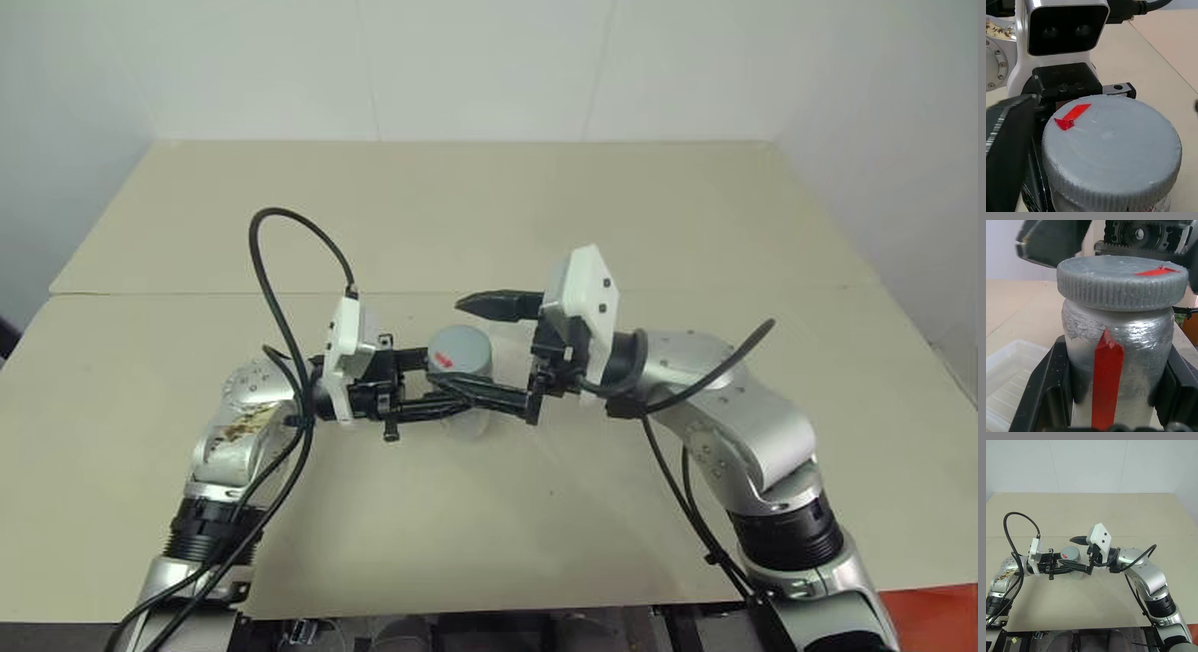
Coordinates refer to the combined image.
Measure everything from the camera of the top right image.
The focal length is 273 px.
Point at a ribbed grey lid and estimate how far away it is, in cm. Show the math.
Pixel: (1111, 147)
Opposite edges: (1043, 154), (1181, 154)
Span in the image = 1181 - 1043 = 138 px
True span: about 4.4 cm
Depth = focal length * true span / span in the image = 273 * 4.4 / 138 = 8.7 cm
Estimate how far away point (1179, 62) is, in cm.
50.5
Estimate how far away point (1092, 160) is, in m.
0.08
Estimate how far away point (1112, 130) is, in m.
0.09
